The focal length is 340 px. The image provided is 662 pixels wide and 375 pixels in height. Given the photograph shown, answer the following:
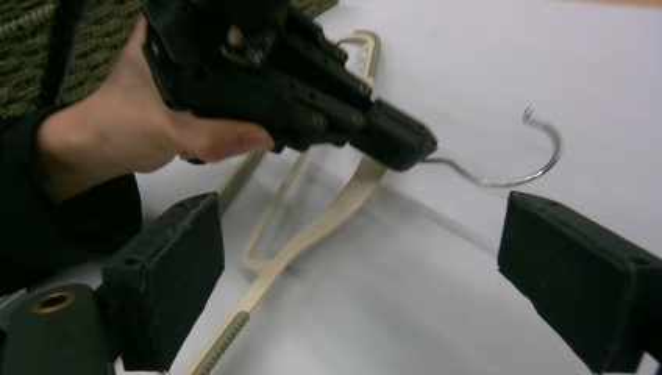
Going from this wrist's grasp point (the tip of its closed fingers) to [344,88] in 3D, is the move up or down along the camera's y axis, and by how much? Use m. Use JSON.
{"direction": "up", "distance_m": 0.060}

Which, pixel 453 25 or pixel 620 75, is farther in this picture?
pixel 453 25

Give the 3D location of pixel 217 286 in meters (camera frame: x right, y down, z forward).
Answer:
(-0.067, 0.059, 0.203)

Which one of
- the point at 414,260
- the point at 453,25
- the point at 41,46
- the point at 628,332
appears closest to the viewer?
the point at 628,332

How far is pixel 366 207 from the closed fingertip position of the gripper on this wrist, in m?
0.106

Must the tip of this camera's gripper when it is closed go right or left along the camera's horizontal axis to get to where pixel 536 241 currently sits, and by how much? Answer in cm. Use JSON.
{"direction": "right", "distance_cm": 4.2}

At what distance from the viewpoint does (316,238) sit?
20.4 centimetres

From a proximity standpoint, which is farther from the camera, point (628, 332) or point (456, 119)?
point (456, 119)

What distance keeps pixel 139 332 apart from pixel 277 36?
0.136 meters

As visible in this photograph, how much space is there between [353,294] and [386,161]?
0.073 meters

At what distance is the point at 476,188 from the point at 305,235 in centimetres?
10.9

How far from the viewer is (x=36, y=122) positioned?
184 mm

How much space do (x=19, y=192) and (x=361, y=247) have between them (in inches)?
7.36

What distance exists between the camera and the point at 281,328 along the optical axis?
0.177 meters

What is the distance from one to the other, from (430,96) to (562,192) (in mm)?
126

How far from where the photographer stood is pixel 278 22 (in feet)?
0.499

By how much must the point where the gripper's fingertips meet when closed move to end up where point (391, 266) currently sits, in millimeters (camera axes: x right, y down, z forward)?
(25, 35, 75)

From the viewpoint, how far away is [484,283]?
0.170m

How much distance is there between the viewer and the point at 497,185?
8.12 inches

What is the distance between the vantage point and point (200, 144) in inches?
5.81

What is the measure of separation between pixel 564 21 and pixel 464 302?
0.944ft

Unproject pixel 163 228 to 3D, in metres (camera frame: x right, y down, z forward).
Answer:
(-0.037, 0.009, 0.075)

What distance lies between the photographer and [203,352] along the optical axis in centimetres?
17.5

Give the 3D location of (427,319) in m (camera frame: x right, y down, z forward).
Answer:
(0.047, 0.064, 0.164)

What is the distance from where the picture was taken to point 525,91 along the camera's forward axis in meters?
0.256

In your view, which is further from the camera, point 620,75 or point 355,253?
point 620,75

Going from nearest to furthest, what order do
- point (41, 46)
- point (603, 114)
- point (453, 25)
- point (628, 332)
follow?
point (628, 332) → point (603, 114) → point (41, 46) → point (453, 25)
